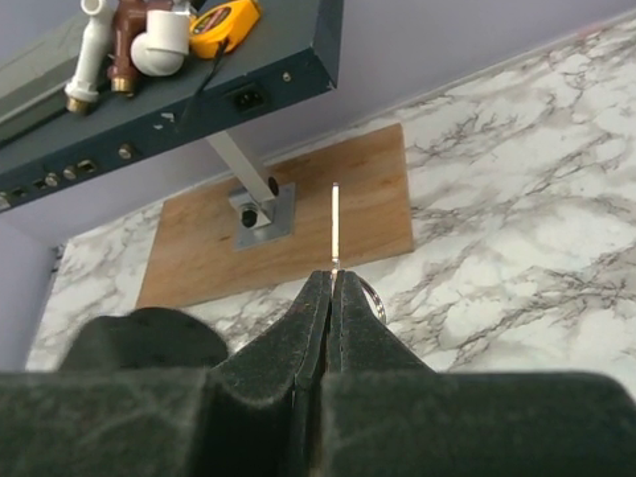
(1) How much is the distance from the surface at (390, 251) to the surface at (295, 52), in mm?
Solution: 321mm
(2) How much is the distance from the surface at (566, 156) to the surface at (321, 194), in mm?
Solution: 334mm
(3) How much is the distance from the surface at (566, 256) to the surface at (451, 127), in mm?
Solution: 266mm
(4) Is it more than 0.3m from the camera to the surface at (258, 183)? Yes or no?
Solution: yes
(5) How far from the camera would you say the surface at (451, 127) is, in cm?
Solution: 72.5cm
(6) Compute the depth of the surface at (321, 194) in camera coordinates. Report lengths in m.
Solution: 0.758m
